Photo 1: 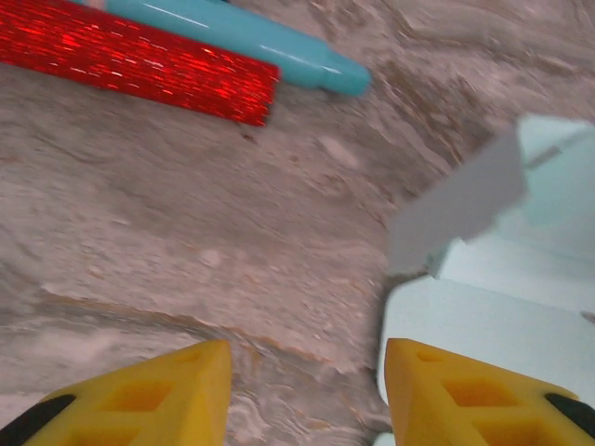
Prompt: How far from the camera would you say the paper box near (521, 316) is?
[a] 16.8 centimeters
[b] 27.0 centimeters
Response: [b]

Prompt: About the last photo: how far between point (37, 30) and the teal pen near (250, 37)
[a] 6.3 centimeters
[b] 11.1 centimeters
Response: [b]

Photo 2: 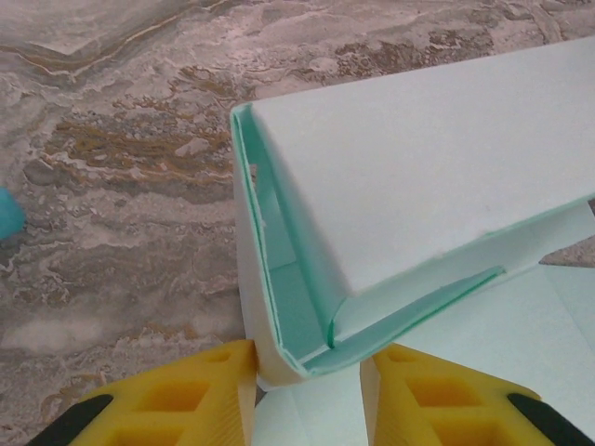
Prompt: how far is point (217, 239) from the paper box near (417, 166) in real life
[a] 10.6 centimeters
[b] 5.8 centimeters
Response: [a]

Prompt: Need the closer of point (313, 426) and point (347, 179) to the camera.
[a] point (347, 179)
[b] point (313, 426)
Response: [a]

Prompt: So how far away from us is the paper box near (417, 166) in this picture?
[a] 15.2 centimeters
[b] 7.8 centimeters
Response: [b]

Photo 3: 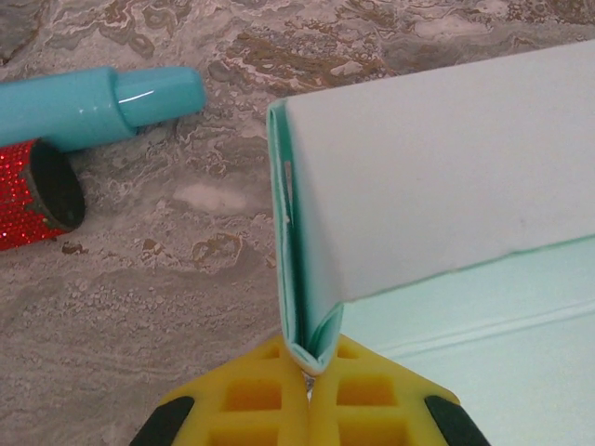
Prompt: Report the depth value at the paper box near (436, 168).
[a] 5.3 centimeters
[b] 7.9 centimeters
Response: [a]

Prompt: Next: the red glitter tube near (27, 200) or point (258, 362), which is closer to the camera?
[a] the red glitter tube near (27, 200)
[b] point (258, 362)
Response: [b]

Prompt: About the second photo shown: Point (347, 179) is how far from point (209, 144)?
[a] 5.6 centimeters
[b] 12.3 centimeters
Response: [b]

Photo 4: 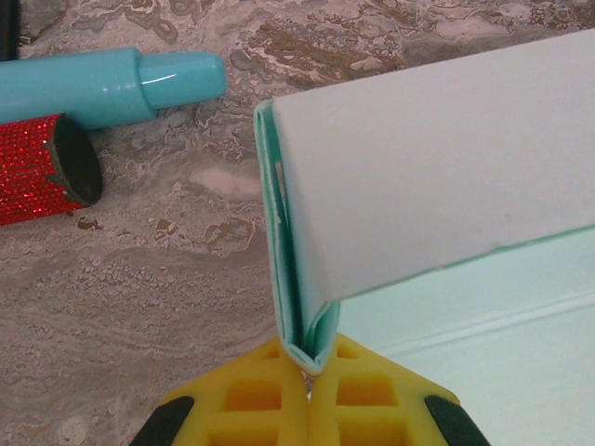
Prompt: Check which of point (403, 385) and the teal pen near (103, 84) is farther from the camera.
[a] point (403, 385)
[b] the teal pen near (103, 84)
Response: [b]

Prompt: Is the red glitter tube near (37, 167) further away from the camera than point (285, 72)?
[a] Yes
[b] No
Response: [b]

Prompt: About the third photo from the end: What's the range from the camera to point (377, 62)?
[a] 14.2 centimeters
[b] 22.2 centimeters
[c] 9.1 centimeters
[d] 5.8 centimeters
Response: [b]

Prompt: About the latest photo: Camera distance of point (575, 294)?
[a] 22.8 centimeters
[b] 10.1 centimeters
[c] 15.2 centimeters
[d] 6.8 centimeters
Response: [c]

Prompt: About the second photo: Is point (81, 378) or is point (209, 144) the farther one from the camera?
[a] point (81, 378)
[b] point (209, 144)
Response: [b]

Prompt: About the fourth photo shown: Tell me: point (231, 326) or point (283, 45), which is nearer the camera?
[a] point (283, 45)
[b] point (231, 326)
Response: [b]

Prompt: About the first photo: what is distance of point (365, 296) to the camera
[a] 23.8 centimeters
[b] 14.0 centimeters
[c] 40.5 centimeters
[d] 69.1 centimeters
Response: [a]

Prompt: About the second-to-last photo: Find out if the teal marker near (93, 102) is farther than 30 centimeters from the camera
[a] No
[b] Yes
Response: [a]

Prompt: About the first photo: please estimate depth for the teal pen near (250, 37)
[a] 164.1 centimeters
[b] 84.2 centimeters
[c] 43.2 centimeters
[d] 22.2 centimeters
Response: [d]

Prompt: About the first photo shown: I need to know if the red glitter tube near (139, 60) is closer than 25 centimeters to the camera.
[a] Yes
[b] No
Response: [a]

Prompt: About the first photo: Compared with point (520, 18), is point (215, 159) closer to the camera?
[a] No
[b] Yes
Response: [b]

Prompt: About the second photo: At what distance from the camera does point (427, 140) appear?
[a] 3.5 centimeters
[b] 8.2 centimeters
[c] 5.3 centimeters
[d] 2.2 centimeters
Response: [b]

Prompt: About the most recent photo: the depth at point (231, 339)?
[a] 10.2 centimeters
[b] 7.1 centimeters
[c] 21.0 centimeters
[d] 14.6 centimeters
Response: [d]

